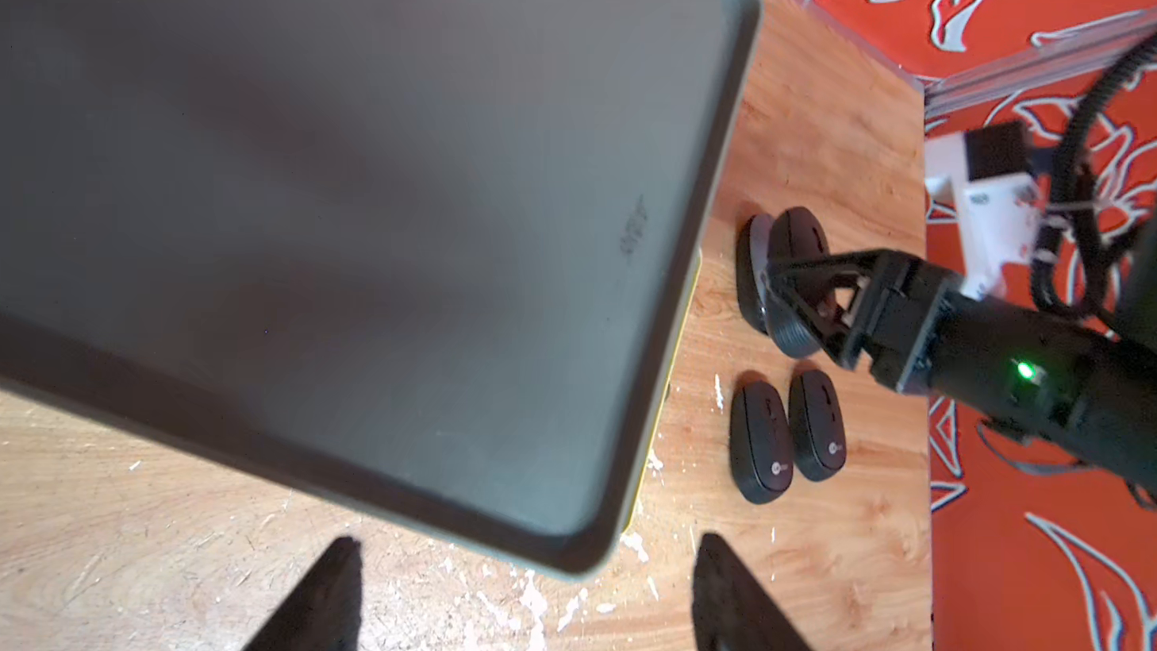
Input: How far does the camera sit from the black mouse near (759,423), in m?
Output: Roughly 0.468 meters
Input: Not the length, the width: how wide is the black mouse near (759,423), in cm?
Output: Roughly 5.6 centimeters
